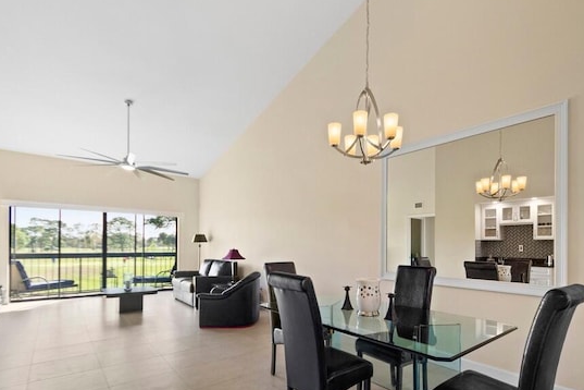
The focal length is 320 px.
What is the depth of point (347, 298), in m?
2.805
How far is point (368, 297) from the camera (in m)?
2.584
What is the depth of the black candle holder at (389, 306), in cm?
269.1
